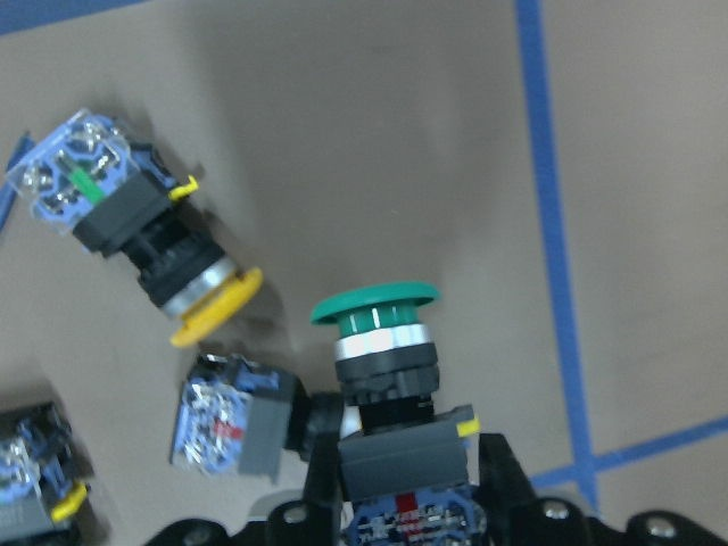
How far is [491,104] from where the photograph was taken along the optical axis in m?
0.201

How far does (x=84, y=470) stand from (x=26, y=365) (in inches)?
1.97

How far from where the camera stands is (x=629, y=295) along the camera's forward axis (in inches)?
9.21

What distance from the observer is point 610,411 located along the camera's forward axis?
25.0 centimetres

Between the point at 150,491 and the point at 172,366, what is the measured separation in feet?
0.194

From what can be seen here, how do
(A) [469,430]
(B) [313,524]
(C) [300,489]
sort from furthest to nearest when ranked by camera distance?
(C) [300,489]
(A) [469,430]
(B) [313,524]

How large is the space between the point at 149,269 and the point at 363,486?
0.097 meters

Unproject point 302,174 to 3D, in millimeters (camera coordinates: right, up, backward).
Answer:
(-24, 38, -198)

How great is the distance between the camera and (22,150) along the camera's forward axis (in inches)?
7.15

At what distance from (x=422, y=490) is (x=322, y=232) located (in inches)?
4.24

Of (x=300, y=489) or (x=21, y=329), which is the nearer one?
(x=21, y=329)

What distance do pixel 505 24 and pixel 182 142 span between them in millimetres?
125

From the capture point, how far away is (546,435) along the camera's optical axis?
248 mm

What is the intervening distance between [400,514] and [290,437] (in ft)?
0.257

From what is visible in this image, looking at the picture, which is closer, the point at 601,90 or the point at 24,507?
the point at 24,507

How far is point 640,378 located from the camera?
0.811 feet

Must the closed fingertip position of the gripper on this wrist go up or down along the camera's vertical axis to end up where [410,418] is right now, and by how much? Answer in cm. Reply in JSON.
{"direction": "up", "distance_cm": 2.0}

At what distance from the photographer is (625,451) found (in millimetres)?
257

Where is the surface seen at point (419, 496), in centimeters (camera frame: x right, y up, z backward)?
(1.3, -5.4, -12.8)

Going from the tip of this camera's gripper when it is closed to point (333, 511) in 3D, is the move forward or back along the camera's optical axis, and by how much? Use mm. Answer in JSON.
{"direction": "back", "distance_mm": 42}

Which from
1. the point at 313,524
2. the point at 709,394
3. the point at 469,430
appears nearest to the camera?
the point at 313,524

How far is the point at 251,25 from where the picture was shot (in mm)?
182

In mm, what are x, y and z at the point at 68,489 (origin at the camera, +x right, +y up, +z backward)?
(-115, -83, -202)

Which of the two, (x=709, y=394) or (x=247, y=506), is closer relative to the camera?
(x=247, y=506)

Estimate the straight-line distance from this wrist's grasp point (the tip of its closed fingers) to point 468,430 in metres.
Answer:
0.029

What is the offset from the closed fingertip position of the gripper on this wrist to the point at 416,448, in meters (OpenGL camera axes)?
(0.000, 0.015, 0.030)

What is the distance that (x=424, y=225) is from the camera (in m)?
0.211
